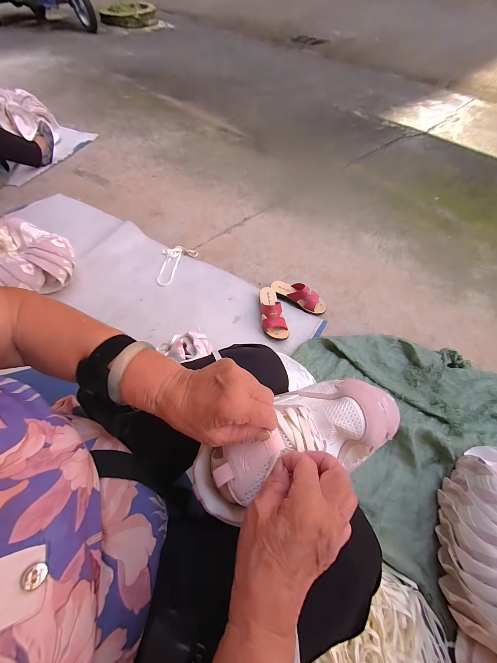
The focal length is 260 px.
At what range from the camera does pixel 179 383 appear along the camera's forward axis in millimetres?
245

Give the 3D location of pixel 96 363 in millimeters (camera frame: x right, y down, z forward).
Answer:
(-147, 31, 247)

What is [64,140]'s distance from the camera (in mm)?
1713

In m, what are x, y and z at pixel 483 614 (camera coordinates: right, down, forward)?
(0.433, 0.523, 0.474)

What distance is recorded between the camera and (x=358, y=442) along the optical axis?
273mm

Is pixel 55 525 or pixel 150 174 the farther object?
pixel 150 174

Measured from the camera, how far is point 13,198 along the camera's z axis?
1.340 metres

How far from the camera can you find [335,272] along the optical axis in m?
1.104

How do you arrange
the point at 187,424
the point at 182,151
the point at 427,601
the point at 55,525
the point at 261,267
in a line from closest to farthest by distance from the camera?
the point at 55,525 < the point at 187,424 < the point at 427,601 < the point at 261,267 < the point at 182,151

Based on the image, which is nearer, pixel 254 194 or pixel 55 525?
pixel 55 525

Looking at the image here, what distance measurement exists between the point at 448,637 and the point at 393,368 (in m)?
0.601

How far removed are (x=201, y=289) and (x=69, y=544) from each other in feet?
3.047

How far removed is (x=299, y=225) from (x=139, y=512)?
1.269 m

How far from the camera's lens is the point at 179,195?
4.656 feet

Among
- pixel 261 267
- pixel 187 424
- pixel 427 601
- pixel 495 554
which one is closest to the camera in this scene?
pixel 187 424

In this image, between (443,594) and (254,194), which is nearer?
(443,594)

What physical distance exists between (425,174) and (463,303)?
0.984 m

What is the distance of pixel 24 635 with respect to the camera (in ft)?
0.463

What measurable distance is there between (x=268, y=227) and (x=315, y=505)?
4.113 ft

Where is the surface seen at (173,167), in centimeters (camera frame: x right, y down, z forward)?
(-45.6, -99.3, 155.3)

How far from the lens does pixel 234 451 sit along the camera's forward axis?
0.867 ft

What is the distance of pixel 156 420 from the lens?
1.190 feet
